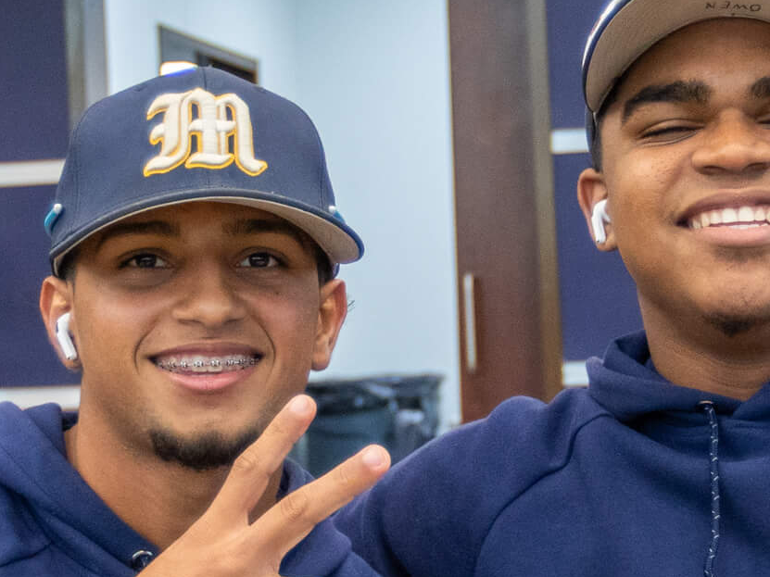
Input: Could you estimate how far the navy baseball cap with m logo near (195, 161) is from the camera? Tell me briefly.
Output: It's 1.57 m away.
